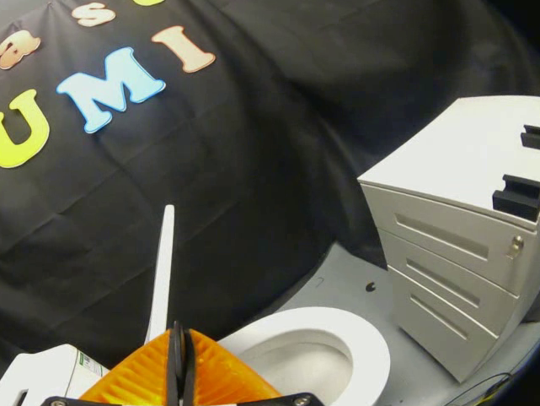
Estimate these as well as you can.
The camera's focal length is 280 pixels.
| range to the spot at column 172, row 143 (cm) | 96.1 |
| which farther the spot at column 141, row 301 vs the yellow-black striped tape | Yellow-black striped tape not found. |
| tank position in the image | column 25, row 396 |
